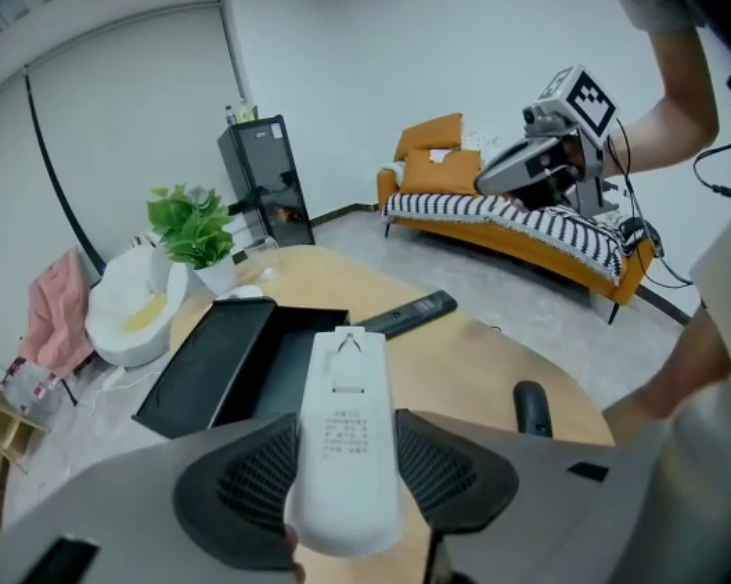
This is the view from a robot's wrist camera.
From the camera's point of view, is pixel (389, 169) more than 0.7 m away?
yes

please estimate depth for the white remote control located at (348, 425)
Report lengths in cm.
Roughly 8.7 cm.

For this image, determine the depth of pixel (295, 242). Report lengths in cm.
Its depth is about 163.0 cm.

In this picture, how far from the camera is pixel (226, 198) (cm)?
Pixel (226, 198) sits about 161.9 cm away.

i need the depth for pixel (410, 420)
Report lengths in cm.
Roughly 8.1 cm.

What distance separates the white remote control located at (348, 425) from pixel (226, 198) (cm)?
They're about 219.0 cm apart.

